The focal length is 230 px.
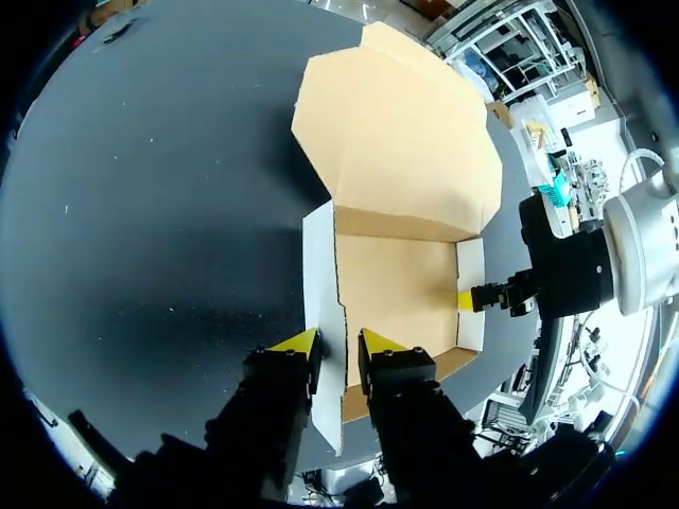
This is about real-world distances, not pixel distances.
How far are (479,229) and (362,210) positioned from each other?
0.152m

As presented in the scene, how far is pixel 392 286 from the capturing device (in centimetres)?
20.1

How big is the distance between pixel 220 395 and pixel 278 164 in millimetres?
192

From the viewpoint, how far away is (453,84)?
0.155 meters

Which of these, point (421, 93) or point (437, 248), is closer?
point (421, 93)

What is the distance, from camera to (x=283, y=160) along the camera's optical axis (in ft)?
0.566

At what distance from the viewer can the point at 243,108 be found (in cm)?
16.0

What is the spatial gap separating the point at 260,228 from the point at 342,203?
66mm

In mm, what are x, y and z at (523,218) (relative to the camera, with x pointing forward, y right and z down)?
(149, 161, -27)

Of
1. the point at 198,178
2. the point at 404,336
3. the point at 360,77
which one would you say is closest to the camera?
the point at 360,77

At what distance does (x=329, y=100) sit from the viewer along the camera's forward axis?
0.377 feet

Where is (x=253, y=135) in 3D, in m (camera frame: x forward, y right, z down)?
(0.163, -0.075, -0.097)

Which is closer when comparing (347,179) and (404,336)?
(347,179)

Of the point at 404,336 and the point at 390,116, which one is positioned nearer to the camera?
the point at 390,116

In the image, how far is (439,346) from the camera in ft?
0.729

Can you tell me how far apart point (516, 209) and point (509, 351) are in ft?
0.993

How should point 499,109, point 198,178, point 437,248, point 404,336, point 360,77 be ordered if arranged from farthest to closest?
point 499,109 > point 437,248 > point 404,336 > point 198,178 > point 360,77

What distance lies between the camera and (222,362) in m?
0.134

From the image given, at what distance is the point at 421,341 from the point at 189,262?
22.6cm

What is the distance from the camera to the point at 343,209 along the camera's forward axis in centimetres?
14.1

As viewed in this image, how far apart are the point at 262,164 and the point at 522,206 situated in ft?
0.750

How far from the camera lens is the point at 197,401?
4.65 inches

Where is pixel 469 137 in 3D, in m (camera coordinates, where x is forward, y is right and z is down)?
(0.174, 0.126, -0.110)
